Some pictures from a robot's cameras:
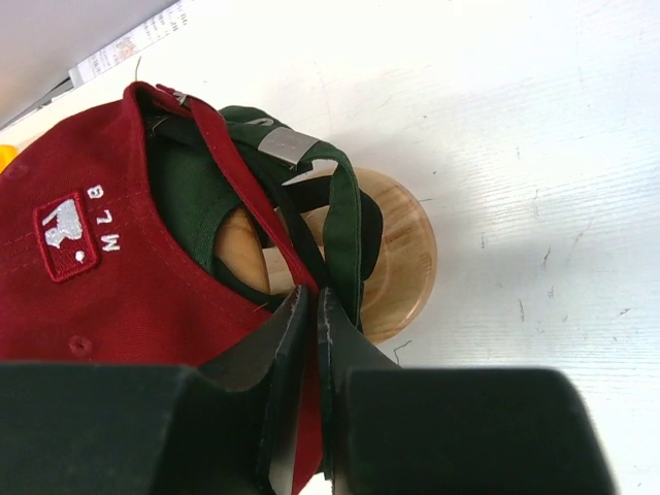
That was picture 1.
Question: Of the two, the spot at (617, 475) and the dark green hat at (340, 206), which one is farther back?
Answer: I'd go with the spot at (617, 475).

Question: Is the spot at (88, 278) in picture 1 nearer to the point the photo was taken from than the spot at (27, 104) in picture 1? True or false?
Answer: True

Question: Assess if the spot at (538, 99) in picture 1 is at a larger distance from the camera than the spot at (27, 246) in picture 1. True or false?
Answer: True

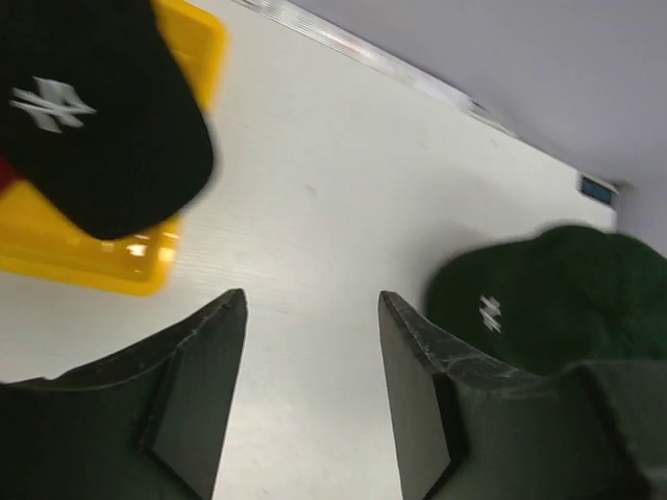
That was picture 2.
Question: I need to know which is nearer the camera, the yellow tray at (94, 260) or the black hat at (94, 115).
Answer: Should be the black hat.

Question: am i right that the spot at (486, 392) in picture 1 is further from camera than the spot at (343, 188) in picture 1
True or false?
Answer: False

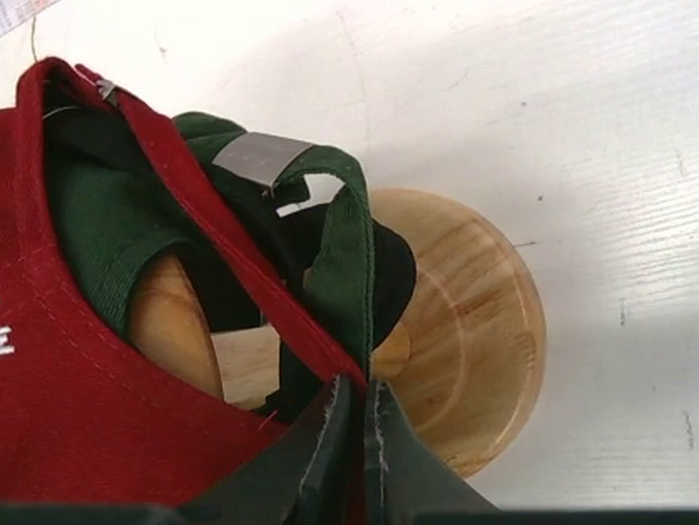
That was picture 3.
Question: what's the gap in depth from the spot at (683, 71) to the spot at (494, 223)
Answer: 42 mm farther.

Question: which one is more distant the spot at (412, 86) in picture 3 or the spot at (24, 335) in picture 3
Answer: Looks like the spot at (412, 86) in picture 3.

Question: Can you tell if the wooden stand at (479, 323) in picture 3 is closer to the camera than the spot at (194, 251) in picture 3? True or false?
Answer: False

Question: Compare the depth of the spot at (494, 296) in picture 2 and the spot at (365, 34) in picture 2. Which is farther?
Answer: It's the spot at (365, 34) in picture 2.

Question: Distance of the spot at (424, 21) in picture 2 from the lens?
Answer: The depth is 459 mm.

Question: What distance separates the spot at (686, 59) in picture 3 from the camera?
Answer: The camera is 276 mm from the spot at (686, 59) in picture 3.

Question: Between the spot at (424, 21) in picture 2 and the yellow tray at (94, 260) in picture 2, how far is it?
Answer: Around 427 mm.

